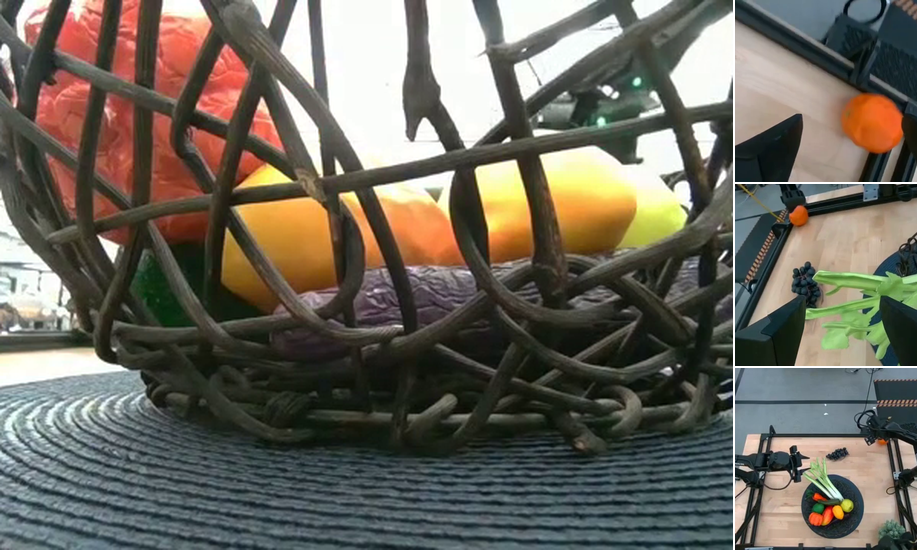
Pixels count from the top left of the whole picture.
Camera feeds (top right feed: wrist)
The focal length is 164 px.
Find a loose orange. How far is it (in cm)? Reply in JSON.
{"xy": [872, 123], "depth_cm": 18.4}
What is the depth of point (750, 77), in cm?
19.5
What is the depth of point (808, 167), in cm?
21.1
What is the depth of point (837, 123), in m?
0.23
